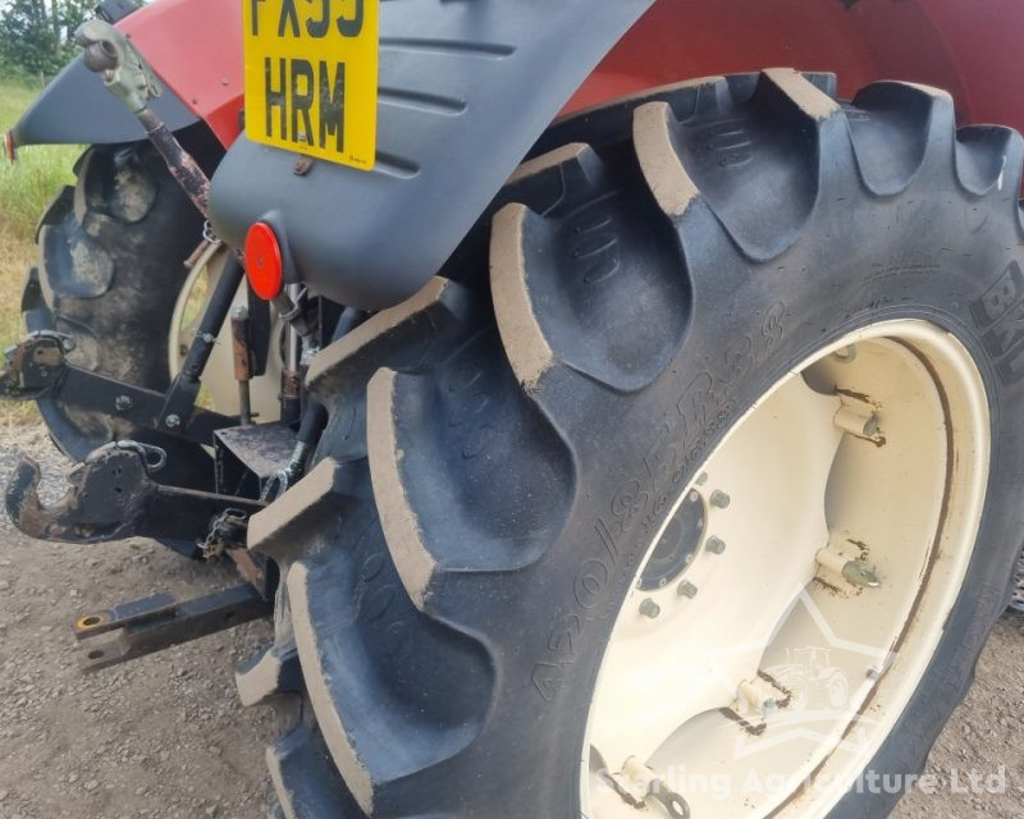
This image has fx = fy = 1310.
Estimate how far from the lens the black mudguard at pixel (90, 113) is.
approximately 345.4cm

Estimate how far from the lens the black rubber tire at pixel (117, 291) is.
approximately 380.0cm

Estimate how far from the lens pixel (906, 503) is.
approximately 315.9cm

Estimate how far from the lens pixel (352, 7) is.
approximately 227.5cm

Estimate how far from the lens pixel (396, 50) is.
approximately 240.3cm

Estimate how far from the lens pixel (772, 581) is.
approximately 330.3cm

